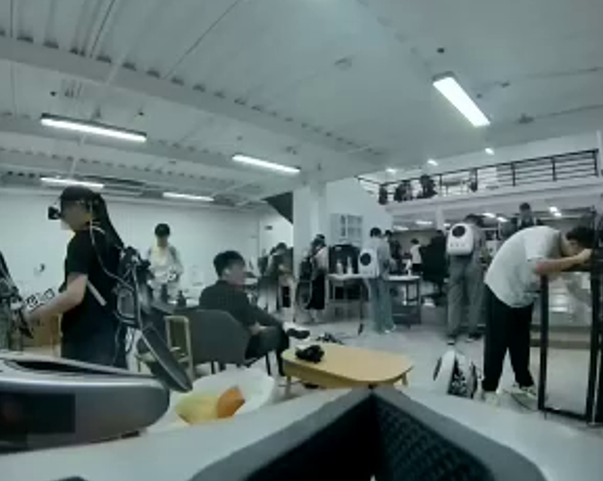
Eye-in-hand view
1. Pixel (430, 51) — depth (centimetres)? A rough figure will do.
241cm
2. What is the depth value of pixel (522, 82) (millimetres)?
2632mm
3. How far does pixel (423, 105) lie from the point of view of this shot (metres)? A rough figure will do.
3.49m
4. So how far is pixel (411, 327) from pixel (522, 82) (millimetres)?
3808mm
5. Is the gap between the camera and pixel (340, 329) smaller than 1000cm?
Yes
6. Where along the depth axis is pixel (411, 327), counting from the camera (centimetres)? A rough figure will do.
472cm
